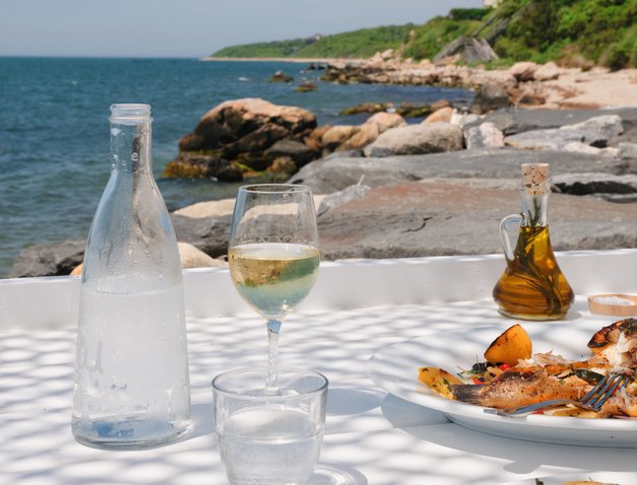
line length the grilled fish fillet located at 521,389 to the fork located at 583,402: 0.06 m
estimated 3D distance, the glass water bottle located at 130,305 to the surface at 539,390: 0.37 m
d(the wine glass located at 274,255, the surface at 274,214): 0.04 m
